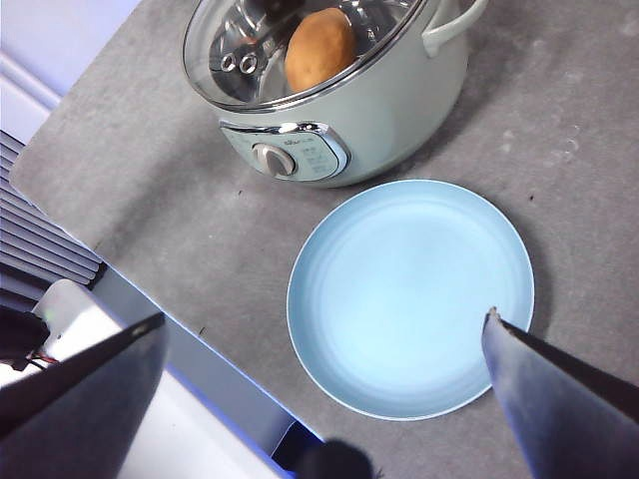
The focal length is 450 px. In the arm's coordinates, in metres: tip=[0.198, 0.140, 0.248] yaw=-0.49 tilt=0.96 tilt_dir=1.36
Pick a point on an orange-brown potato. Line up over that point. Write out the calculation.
Orange-brown potato: at (320, 46)
Going straight down, the gripper lands at: (443, 433)
Offset right in the picture: about -0.053 m
Offset up in the picture: about 0.308 m
Picture right, in the arm's axes = (cos(yaw), sin(yaw)) = (cos(-0.49), sin(-0.49)) = (0.882, -0.471)
Picture up, in the arm's axes = (-sin(yaw), cos(yaw)) = (0.471, 0.882)
Move = offset right * picture right + offset up * picture up = -0.053 * (0.882, -0.471) + 0.308 * (0.471, 0.882) = (0.098, 0.297) m
Goal = tip + move = (0.198, 0.140) + (0.098, 0.297) = (0.296, 0.437) m
Distance to move = sqrt(0.098^2 + 0.297^2) = 0.313 m
Lined up before moving (within 0.02 m)? 0.313 >= 0.02, so no
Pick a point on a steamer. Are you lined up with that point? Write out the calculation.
Steamer: at (379, 130)
Going straight down, the gripper lands at: (443, 433)
Offset right in the picture: about -0.012 m
Offset up in the picture: about 0.219 m
Picture right, in the arm's axes = (cos(yaw), sin(yaw)) = (cos(-0.49), sin(-0.49)) = (0.882, -0.471)
Picture up, in the arm's axes = (-sin(yaw), cos(yaw)) = (0.471, 0.882)
Move = offset right * picture right + offset up * picture up = -0.012 * (0.882, -0.471) + 0.219 * (0.471, 0.882) = (0.093, 0.199) m
Goal = tip + move = (0.198, 0.140) + (0.093, 0.199) = (0.291, 0.339) m
Distance to move = sqrt(0.093^2 + 0.199^2) = 0.220 m
Lined up (within 0.02 m)? 0.220 >= 0.02, so no
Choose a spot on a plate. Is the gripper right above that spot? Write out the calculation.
Plate: at (410, 250)
Going straight down, the gripper lands at: (443, 433)
Offset right in the picture: about -0.008 m
Offset up in the picture: about 0.145 m
Picture right, in the arm's axes = (cos(yaw), sin(yaw)) = (cos(-0.49), sin(-0.49)) = (0.882, -0.471)
Picture up, in the arm's axes = (-sin(yaw), cos(yaw)) = (0.471, 0.882)
Move = offset right * picture right + offset up * picture up = -0.008 * (0.882, -0.471) + 0.145 * (0.471, 0.882) = (0.061, 0.132) m
Goal = tip + move = (0.198, 0.140) + (0.061, 0.132) = (0.259, 0.272) m
Distance to move = sqrt(0.061^2 + 0.132^2) = 0.145 m
Lined up (within 0.02 m)? 0.145 >= 0.02, so no
